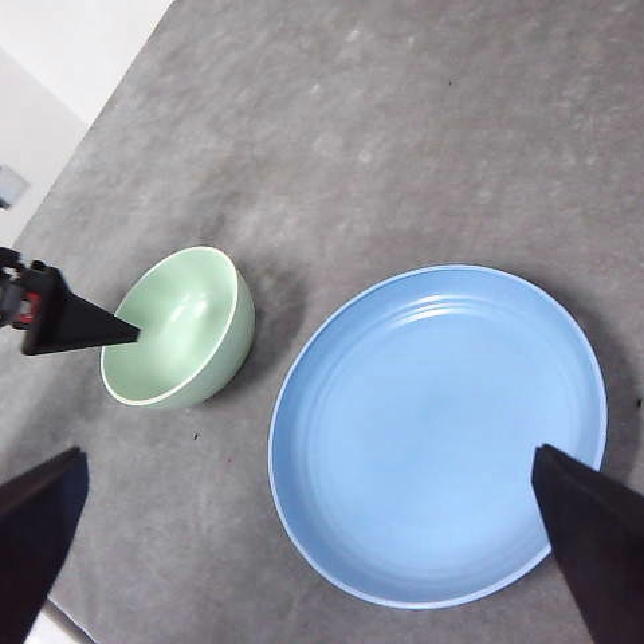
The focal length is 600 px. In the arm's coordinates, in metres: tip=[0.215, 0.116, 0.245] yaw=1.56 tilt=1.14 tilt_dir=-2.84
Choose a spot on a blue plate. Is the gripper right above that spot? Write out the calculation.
Blue plate: pixel (442, 436)
Spot straight below the gripper: below the image
Error right in the image ≈ -0.046 m
Error up in the image ≈ 0.112 m
Image right, in the arm's axes = (cos(yaw), sin(yaw)) = (cos(1.56), sin(1.56)) = (0.011, 1.000)
Image up, in the arm's axes = (-sin(yaw), cos(yaw)) = (-1.000, 0.011)
Move = error right · image right + error up · image up = -0.046 · (0.011, 1.000) + 0.112 · (-1.000, 0.011) = (-0.113, -0.045) m
New position = tip + move = (0.215, 0.116) + (-0.113, -0.045) = (0.102, 0.071) m
Length of the move = √((-0.113)² + (-0.045)²) = 0.122 m
Lined up (within 0.02 m)? 0.122 ≥ 0.02, so no
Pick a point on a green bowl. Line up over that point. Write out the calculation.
Green bowl: pixel (181, 329)
Spot straight below the gripper: below the image
Error right in the image ≈ -0.264 m
Error up in the image ≈ 0.271 m
Image right, in the arm's axes = (cos(yaw), sin(yaw)) = (cos(1.56), sin(1.56)) = (0.011, 1.000)
Image up, in the arm's axes = (-sin(yaw), cos(yaw)) = (-1.000, 0.011)
Move = error right · image right + error up · image up = -0.264 · (0.011, 1.000) + 0.271 · (-1.000, 0.011) = (-0.274, -0.261) m
New position = tip + move = (0.215, 0.116) + (-0.274, -0.261) = (-0.059, -0.145) m
Length of the move = √((-0.274)² + (-0.261)²) = 0.378 m
Already lined up (within 0.02 m)? 0.378 ≥ 0.02, so no
